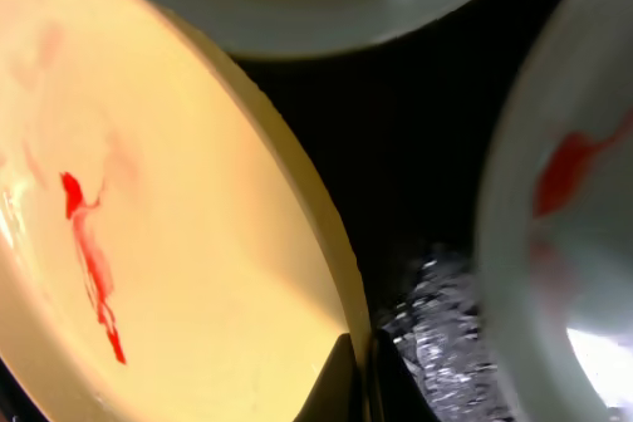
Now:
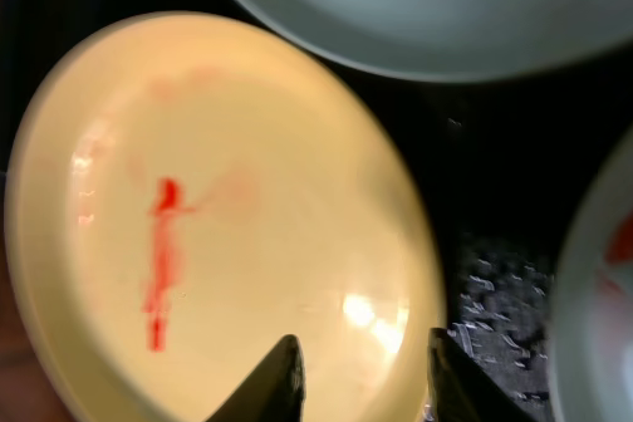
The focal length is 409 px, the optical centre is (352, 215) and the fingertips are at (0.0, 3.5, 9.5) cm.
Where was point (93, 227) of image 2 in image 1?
[28, 241]
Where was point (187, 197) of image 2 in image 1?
[86, 192]
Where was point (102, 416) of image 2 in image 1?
out of view
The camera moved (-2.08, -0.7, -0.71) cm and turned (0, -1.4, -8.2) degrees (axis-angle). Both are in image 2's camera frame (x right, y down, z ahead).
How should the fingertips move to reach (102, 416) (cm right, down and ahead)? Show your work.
Same point in image 1: out of view, so can't triangulate
Depth ≈ 18.1 cm
Right of the camera ≈ -11.2 cm
Down from the camera ≈ 9.0 cm
Offset = (right, down, depth) − fingertips = (-11.2, 9.0, 18.1) − (0.0, 3.5, 9.5) = (-11.2, 5.5, 8.6) cm
Between the fingers? no
